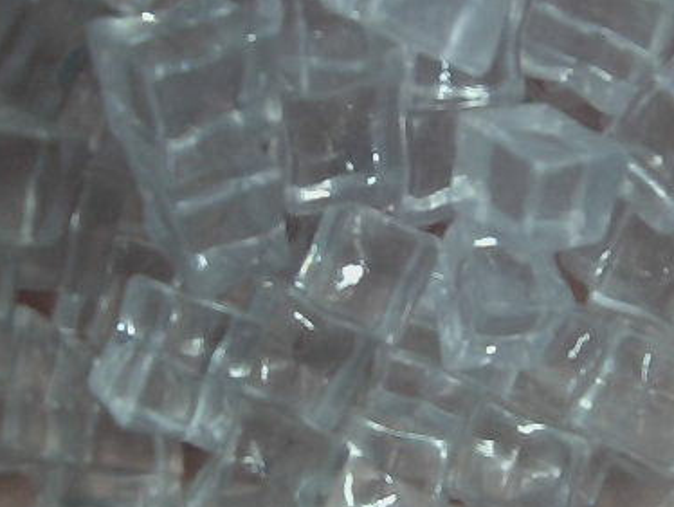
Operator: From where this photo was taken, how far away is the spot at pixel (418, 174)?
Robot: Approx. 6.1in.
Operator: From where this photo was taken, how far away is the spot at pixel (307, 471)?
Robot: Approx. 6.3in.
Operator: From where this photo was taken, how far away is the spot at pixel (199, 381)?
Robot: Approx. 6.1in.
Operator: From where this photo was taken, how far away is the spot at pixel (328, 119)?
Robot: Approx. 5.8in.
